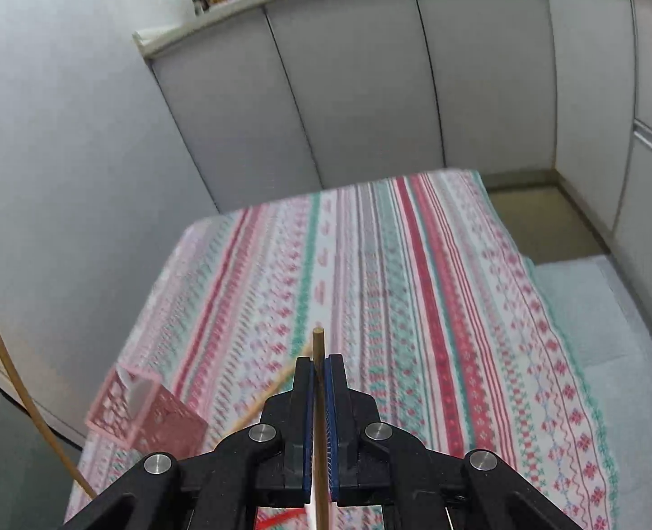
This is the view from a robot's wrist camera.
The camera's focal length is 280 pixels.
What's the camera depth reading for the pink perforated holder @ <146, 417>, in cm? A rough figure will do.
Approximately 23 cm

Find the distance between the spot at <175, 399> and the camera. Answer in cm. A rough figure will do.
Approximately 28 cm

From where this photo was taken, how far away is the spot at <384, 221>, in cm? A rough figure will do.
Approximately 46 cm

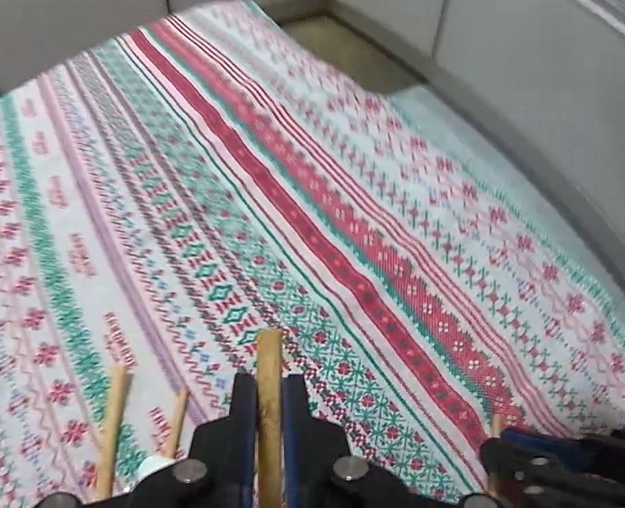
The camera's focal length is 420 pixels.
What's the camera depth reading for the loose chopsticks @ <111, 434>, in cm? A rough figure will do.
Approximately 20 cm

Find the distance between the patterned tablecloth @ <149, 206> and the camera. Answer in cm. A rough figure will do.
Approximately 28 cm

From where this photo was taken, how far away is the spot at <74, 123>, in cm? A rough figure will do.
Approximately 33 cm

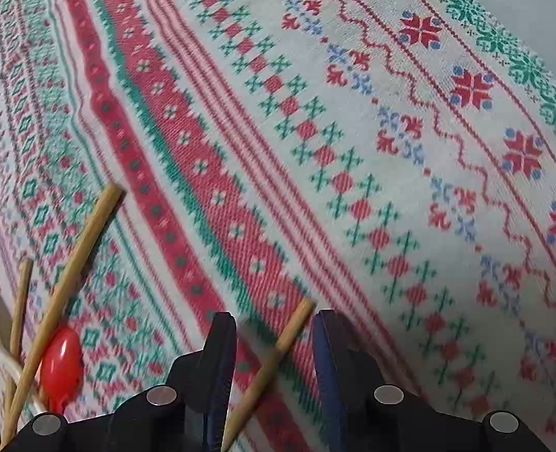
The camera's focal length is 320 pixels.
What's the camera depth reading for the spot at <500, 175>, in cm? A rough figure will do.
Approximately 10 cm

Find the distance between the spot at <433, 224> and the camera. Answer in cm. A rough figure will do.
Approximately 11 cm

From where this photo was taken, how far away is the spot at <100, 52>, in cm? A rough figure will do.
Approximately 15 cm

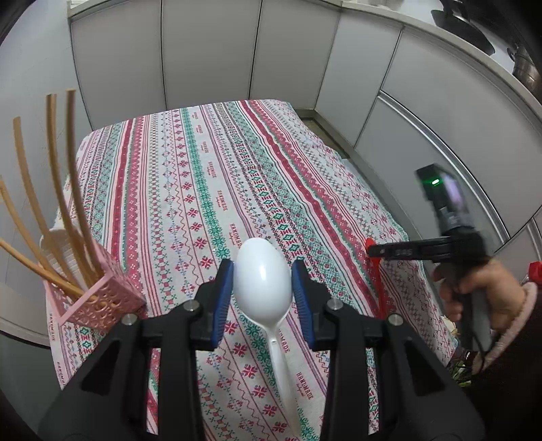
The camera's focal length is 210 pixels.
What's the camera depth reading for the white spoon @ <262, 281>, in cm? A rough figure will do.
Approximately 11 cm

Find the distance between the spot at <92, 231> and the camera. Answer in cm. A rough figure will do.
Approximately 25 cm

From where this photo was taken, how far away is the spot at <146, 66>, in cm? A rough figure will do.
Approximately 59 cm

